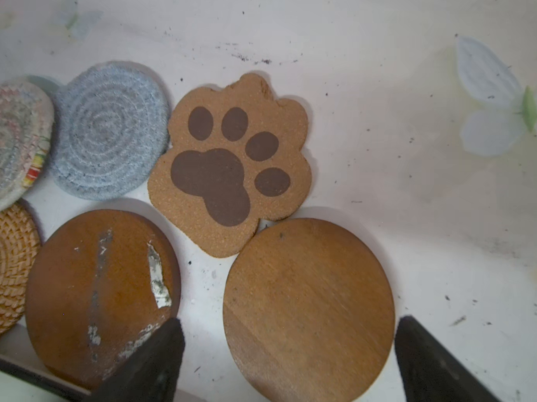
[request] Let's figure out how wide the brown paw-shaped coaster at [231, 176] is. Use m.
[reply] ~0.118 m
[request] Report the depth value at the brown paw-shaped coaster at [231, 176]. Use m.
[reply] ~0.190 m
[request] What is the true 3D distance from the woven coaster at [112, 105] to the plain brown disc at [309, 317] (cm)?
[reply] ~21.2 cm
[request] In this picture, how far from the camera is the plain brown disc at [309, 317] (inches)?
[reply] ~6.7 in
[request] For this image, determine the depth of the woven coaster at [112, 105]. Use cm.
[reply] ~20.9 cm
